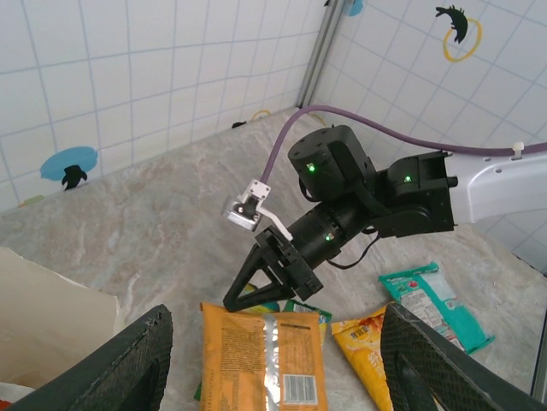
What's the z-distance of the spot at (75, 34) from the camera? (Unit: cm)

42.9 centimeters

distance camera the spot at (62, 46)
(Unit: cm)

42.6 centimeters

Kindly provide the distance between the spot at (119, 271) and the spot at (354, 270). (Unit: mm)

367 millimeters

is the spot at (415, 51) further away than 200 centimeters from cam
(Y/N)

N

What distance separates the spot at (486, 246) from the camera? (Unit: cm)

70.4 centimeters

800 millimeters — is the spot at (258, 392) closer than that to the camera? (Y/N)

Y

